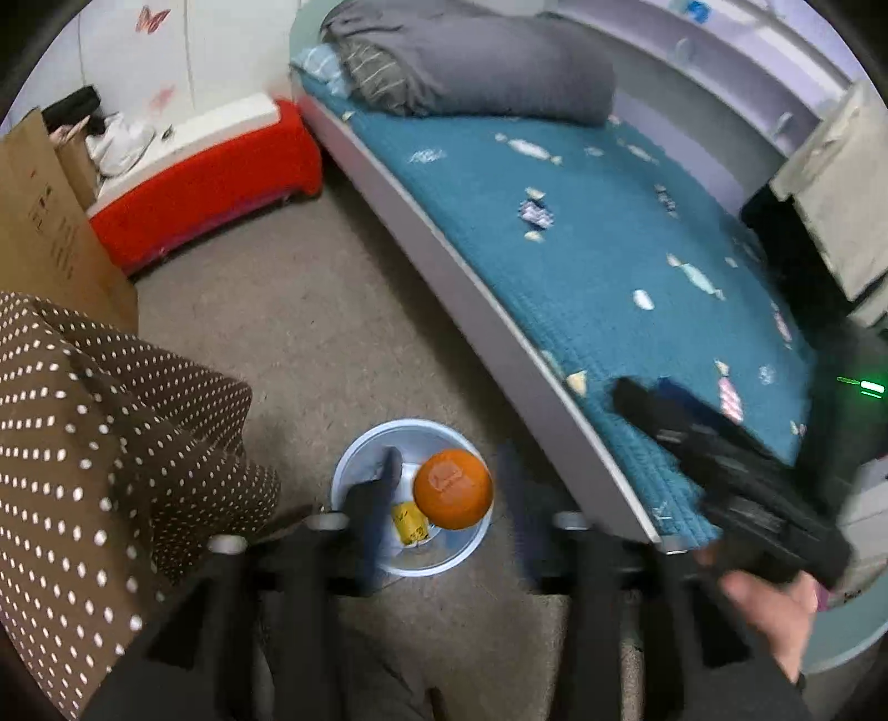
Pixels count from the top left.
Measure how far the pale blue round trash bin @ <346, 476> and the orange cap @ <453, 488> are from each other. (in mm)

Estimated: 443 millimetres.

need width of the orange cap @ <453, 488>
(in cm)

It's about 2.5 centimetres across.

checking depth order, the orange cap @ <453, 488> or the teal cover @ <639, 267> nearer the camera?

The orange cap is in front.

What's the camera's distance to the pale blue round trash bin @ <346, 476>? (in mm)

Roughly 494 millimetres.

